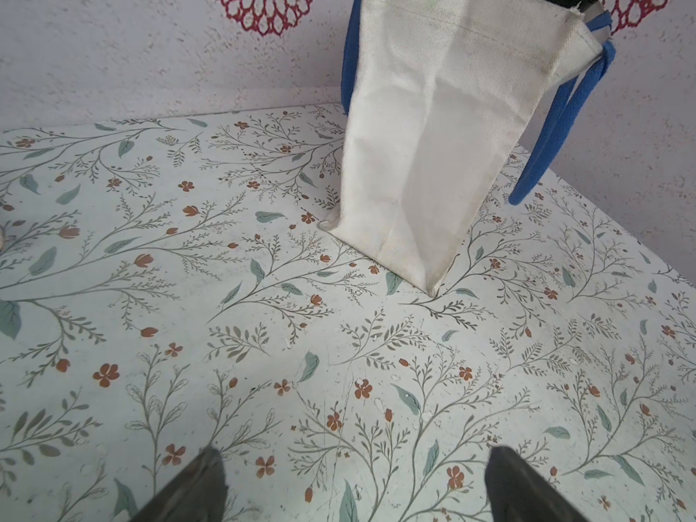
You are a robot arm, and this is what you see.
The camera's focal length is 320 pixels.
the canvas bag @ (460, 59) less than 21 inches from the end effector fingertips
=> yes
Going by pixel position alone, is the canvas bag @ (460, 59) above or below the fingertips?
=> above
